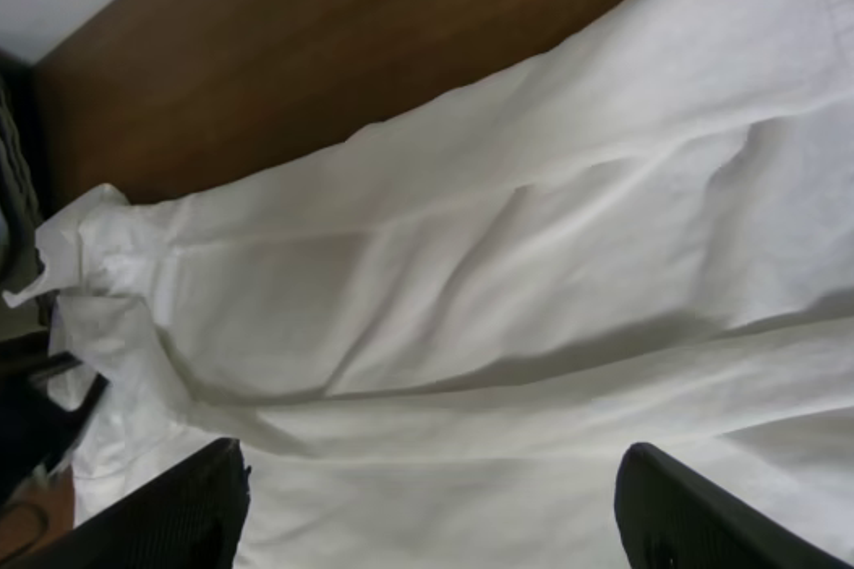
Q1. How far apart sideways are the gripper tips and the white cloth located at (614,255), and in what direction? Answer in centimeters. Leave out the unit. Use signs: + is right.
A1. 7.8

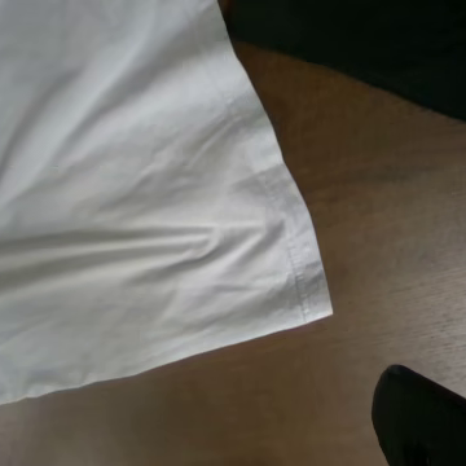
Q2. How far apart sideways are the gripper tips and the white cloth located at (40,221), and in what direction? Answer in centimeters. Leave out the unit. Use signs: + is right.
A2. -10.7

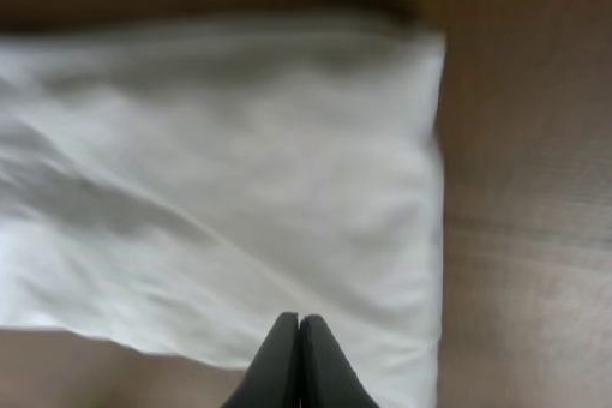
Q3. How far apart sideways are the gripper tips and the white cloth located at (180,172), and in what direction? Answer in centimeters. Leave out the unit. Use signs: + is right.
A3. -6.4

